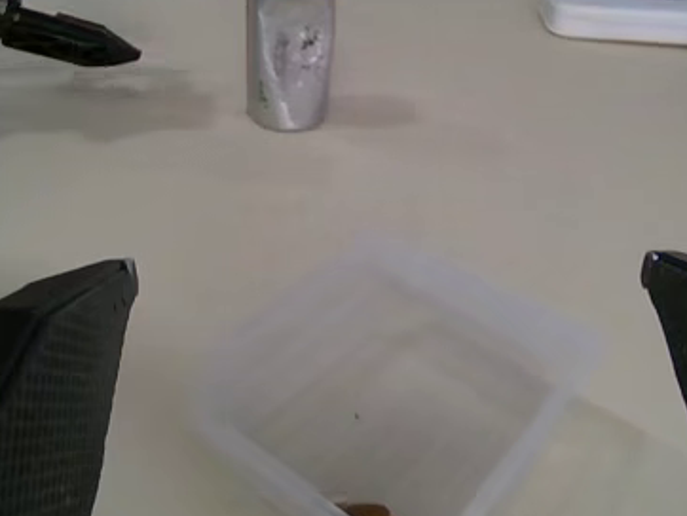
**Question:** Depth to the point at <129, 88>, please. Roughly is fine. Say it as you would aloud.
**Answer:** four hundred ninety-three millimetres

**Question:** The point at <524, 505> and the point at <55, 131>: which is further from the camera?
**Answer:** the point at <55, 131>

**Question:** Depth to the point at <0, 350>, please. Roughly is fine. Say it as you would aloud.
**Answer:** seventy millimetres

